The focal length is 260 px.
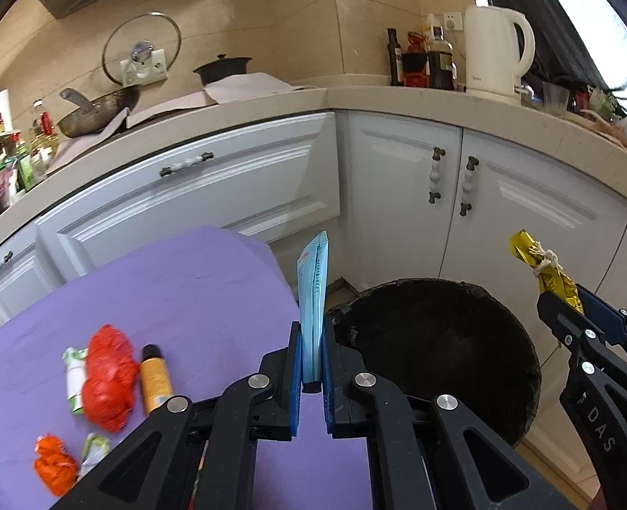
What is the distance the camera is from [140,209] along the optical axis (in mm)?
461

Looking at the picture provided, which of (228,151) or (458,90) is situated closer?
(228,151)

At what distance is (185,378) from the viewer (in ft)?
0.555

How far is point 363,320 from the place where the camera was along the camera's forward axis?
33.6 cm

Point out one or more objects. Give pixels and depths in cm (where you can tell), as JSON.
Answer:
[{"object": "purple-covered table", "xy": [187, 294], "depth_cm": 24.8}, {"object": "orange wrapper", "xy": [54, 463]}, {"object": "green-white wrapper", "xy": [74, 380]}, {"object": "wok", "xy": [97, 113]}, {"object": "red crumpled bag", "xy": [108, 382], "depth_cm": 12.8}, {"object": "black-lined trash bin", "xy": [445, 345], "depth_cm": 34.3}]

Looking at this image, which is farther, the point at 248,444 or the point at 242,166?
the point at 242,166

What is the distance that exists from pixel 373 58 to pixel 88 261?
100.3 cm

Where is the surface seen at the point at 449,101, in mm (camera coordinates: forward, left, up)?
(347, -231, 263)

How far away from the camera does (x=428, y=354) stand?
0.353 m

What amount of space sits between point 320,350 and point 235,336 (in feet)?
0.397

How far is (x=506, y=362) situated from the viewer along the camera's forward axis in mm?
254

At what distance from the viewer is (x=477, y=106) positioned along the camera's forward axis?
1.012 feet

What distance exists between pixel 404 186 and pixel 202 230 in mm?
439

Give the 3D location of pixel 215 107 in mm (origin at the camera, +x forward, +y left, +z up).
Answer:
(481, 211, 323)

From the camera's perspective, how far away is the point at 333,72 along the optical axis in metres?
0.709

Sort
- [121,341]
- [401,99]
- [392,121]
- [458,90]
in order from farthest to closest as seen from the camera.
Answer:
[458,90] → [392,121] → [401,99] → [121,341]

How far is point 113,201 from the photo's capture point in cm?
41.7

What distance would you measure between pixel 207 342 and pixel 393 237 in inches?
22.41
